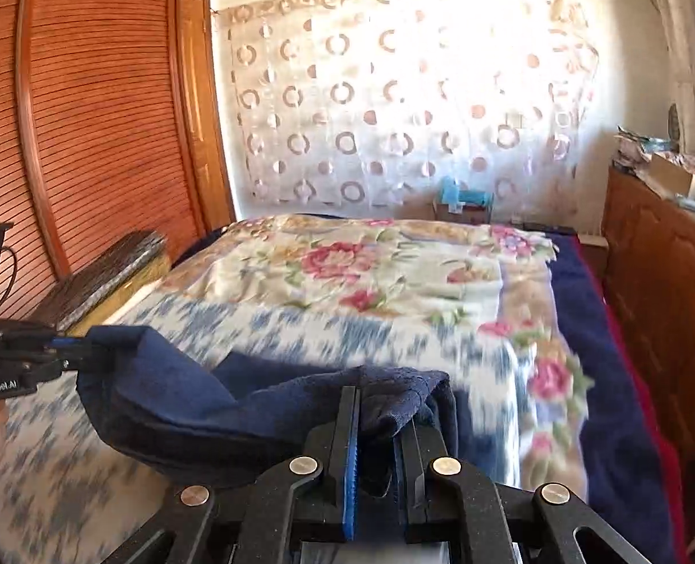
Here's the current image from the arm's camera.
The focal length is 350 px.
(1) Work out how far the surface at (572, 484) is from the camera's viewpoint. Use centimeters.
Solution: 40.3 centimeters
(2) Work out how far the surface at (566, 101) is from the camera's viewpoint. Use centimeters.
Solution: 148.7 centimeters
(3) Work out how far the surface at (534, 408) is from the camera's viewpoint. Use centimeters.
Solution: 55.9 centimeters
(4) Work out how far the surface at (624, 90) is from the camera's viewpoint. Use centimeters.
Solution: 132.8 centimeters
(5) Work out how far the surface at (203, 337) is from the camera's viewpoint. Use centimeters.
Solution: 36.9 centimeters
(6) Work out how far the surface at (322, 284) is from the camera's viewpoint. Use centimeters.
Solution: 102.8 centimeters
